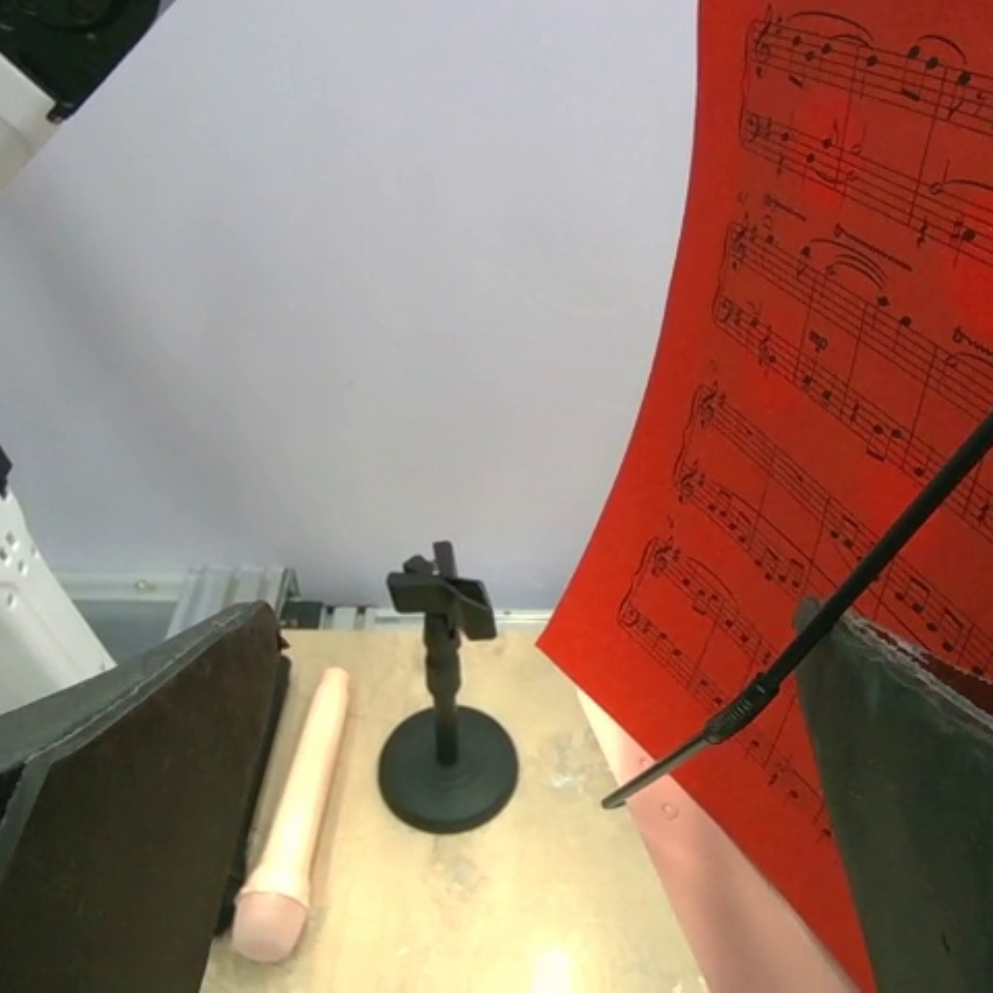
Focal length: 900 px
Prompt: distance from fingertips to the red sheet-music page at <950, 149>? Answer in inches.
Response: It measures 4.1 inches.

